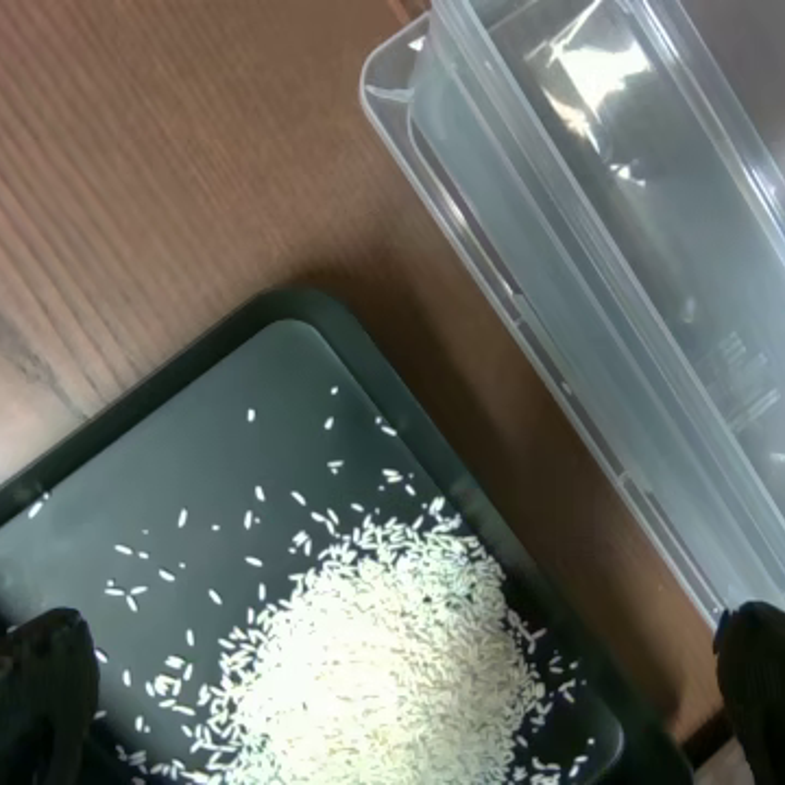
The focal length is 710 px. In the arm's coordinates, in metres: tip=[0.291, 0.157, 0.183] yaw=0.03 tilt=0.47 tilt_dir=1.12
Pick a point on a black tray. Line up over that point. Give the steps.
Black tray: at (288, 363)
Where the gripper would land: (288, 459)
Error right in the picture ≈ -0.001 m
Error up in the picture ≈ 0.039 m
Picture right, in the arm's axes = (cos(yaw), sin(yaw)) = (cos(0.03), sin(0.03)) = (1.000, 0.030)
Picture up, in the arm's axes = (-sin(yaw), cos(yaw)) = (-0.030, 1.000)
Move = error right × picture right + error up × picture up = -0.001 × (1.000, 0.030) + 0.039 × (-0.030, 1.000) = (-0.002, 0.039) m
Goal = tip + move = (0.291, 0.157) + (-0.002, 0.039) = (0.289, 0.196) m
Length of the move = √((-0.002)² + 0.039²) = 0.039 m
Lined up before moving (within 0.02 m)? 0.039 ≥ 0.02, so no
